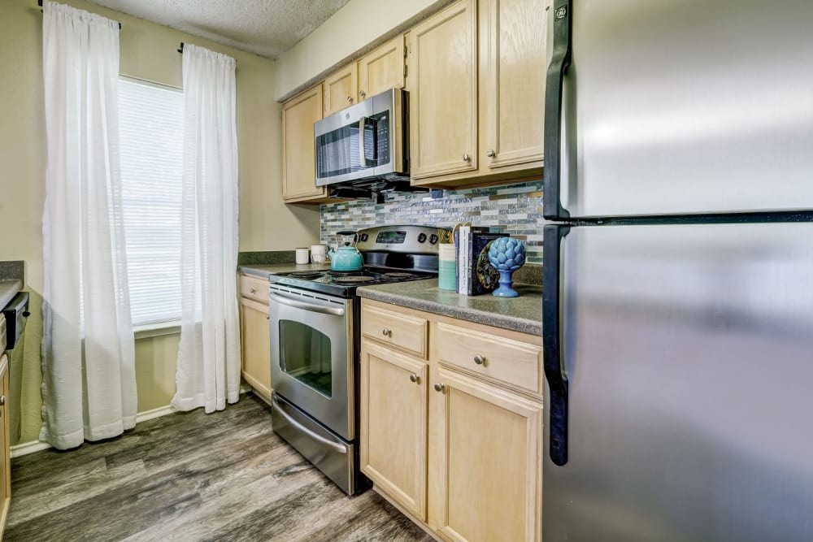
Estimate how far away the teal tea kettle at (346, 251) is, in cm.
226.6
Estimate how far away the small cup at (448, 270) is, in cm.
160.2
